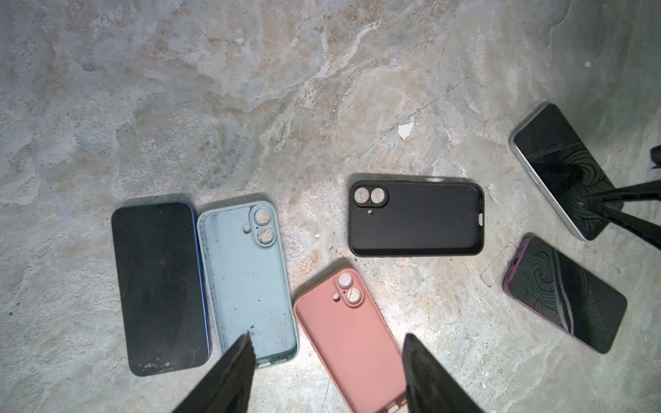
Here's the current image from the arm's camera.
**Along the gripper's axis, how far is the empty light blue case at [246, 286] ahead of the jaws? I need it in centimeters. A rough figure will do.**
11

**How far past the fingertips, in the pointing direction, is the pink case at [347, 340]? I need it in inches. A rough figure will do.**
4

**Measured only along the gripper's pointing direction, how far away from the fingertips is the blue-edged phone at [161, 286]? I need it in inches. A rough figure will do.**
4

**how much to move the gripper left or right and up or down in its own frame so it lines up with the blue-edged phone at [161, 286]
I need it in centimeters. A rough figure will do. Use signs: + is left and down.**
[15, 6]

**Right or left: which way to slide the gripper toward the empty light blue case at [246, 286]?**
left

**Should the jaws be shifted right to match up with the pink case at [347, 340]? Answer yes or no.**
yes

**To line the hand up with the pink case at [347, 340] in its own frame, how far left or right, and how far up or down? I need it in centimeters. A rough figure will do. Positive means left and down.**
[-2, 13]

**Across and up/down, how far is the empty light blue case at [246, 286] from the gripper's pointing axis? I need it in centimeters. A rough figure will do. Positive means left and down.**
[8, 8]

